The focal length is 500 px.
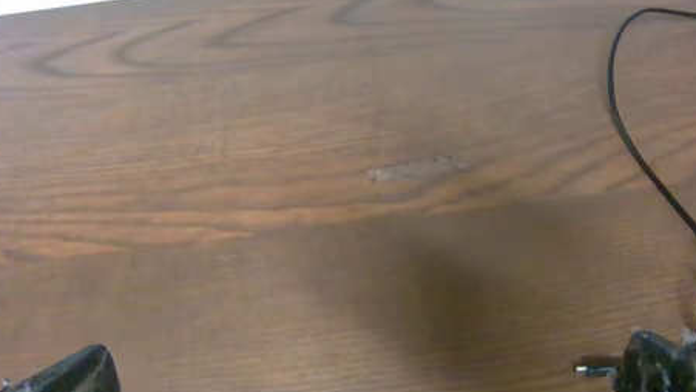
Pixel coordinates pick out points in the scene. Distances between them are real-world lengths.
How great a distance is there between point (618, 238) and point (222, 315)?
298 millimetres

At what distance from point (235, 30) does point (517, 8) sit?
0.301 metres

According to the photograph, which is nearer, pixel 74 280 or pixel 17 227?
pixel 74 280

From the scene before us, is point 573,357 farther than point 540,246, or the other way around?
point 540,246

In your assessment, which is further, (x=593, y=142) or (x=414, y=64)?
(x=414, y=64)

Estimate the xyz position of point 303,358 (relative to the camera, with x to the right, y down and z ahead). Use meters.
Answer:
(-0.031, 0.112, 0.341)

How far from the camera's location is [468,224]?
0.388 metres

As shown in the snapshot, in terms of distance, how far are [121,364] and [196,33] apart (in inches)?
14.14

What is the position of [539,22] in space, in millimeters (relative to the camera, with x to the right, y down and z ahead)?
(195, -177, 511)

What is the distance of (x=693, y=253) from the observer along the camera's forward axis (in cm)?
35.6

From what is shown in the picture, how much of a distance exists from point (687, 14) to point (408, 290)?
408mm

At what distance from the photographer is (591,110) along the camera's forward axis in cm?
44.0

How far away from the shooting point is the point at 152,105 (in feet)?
1.624

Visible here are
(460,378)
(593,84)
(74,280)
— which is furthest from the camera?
(593,84)

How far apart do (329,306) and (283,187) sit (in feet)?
0.377

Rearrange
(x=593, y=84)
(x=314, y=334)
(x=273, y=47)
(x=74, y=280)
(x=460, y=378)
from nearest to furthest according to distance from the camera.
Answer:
(x=460, y=378), (x=314, y=334), (x=74, y=280), (x=593, y=84), (x=273, y=47)

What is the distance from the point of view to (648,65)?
1.521ft

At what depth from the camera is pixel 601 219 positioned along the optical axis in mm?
378

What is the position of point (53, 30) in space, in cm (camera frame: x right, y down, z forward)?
(-33.9, -19.0, 58.0)

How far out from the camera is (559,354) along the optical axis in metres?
0.326

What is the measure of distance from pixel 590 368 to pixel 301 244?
219mm

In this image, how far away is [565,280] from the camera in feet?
1.164

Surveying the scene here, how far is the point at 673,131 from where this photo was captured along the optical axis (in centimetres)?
41.9
